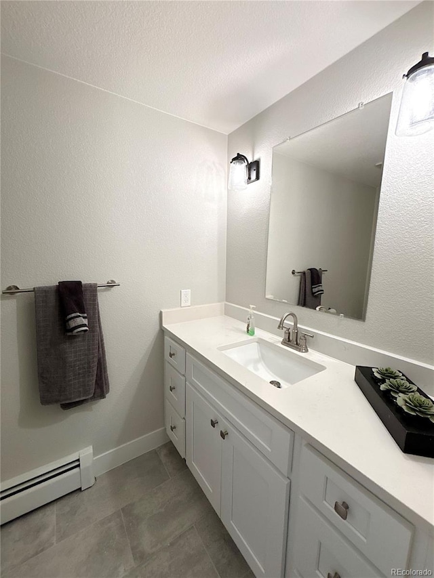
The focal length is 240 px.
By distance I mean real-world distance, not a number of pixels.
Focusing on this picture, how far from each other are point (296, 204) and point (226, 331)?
0.85m

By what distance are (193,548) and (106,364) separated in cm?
99

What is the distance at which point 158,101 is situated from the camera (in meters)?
1.38

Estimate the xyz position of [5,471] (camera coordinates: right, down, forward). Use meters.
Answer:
(-1.10, 0.94, 1.23)

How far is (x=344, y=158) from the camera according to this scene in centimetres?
111

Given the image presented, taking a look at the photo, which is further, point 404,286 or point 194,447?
point 194,447

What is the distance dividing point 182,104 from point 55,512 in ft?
7.81

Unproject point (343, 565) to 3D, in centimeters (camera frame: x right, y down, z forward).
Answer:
(33, 72, 62)

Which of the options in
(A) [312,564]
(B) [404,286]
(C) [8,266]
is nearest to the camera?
(A) [312,564]

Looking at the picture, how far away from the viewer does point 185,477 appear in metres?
1.49

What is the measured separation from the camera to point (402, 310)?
0.92 meters

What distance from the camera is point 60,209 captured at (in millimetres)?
1234

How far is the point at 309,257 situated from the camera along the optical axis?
127 centimetres

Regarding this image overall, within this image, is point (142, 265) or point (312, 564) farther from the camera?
point (142, 265)

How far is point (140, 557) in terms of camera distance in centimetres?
109

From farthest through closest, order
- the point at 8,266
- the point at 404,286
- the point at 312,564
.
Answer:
the point at 8,266
the point at 404,286
the point at 312,564

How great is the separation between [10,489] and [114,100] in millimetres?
2140

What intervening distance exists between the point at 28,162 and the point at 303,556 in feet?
6.20

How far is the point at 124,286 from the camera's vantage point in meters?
1.46

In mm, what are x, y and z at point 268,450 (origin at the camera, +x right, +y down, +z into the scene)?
(177, 550, 812)

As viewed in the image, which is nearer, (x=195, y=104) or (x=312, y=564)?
(x=312, y=564)

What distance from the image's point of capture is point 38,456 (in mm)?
1314

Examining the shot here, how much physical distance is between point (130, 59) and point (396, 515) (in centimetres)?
181
